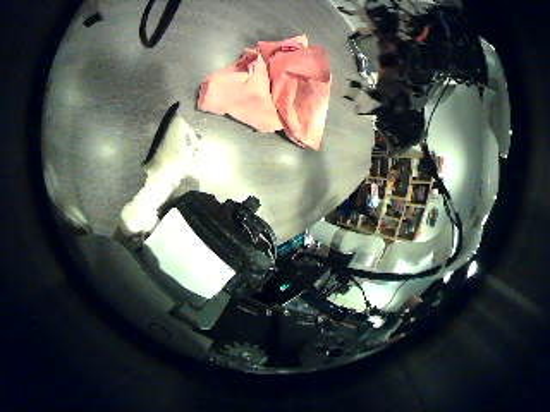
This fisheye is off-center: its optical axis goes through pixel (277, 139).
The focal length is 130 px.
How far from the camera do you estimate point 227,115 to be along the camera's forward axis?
22.4 centimetres

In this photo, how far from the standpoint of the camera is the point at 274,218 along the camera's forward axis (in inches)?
11.21

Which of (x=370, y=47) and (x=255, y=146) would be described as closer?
(x=255, y=146)

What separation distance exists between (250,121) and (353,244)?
1.769 ft

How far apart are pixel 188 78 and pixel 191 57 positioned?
4.1 centimetres

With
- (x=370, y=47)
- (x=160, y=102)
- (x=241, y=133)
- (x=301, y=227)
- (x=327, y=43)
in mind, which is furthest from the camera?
(x=370, y=47)

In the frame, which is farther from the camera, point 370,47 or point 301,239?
point 370,47

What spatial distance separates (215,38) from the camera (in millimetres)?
200

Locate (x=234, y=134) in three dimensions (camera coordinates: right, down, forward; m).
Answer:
(-0.078, -0.008, 0.233)

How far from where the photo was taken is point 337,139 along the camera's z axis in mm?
466

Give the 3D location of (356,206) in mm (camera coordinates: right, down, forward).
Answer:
(1089, 932, 1474)

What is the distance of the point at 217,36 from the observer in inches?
7.92

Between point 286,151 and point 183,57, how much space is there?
0.947ft

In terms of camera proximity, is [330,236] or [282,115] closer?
[282,115]

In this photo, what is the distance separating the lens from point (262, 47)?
231 millimetres

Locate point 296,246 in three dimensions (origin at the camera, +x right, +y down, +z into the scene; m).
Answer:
(0.084, 0.467, 0.457)

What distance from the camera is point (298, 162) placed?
33.4 centimetres

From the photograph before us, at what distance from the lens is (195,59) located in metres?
0.181

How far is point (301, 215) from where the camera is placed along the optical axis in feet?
1.134

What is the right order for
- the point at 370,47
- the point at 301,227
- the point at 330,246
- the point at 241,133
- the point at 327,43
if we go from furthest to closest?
the point at 370,47, the point at 327,43, the point at 330,246, the point at 301,227, the point at 241,133

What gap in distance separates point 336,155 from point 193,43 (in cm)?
52.5

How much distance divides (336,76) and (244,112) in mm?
466

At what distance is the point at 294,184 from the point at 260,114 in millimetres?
214
